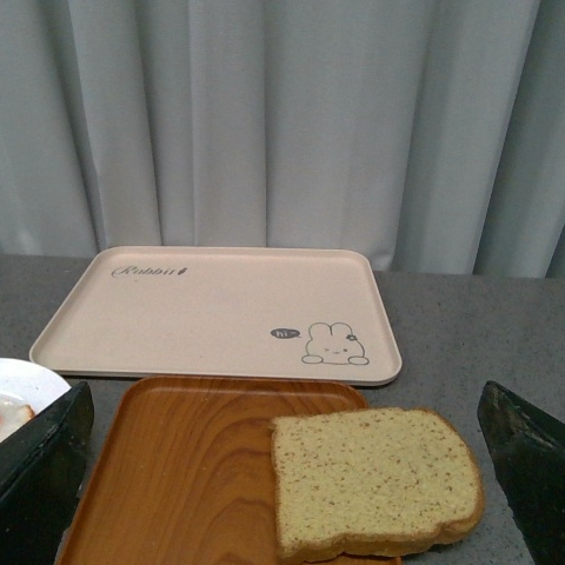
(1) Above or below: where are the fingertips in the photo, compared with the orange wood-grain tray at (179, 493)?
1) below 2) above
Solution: 2
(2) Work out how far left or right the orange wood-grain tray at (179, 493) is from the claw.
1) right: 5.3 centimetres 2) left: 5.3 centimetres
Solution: 2
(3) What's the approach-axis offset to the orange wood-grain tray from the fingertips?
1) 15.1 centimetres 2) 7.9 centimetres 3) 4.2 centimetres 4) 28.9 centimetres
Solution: 1
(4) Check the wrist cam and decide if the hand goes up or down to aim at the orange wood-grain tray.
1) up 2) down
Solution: 2
